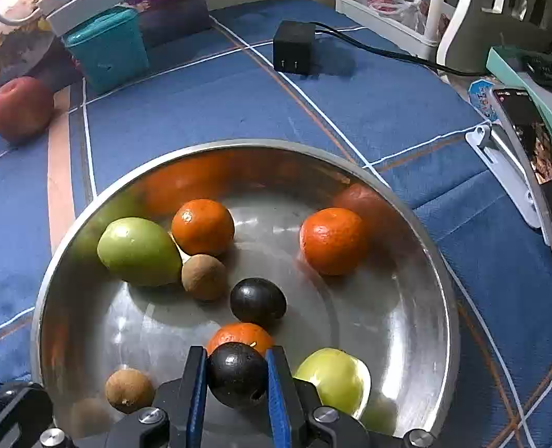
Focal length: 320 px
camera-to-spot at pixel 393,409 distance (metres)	0.136
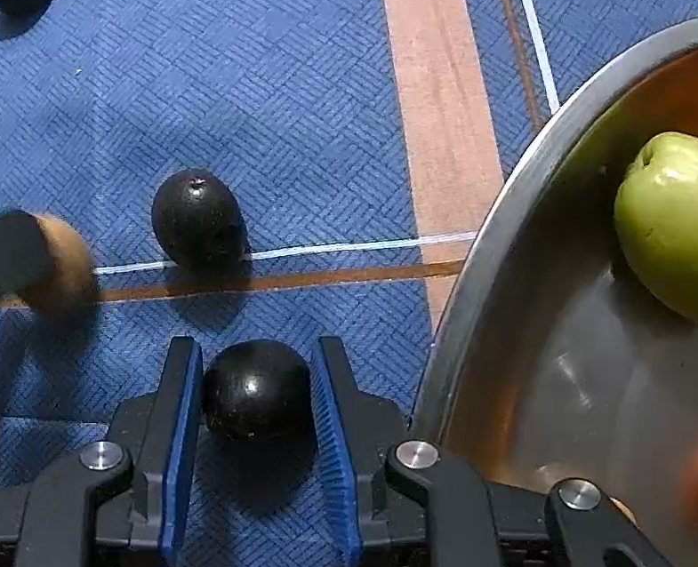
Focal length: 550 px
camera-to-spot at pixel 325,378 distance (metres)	0.109
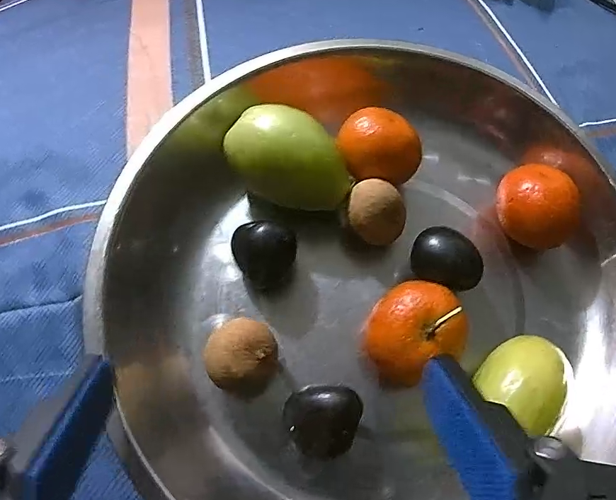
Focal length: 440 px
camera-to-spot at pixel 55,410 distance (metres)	0.075
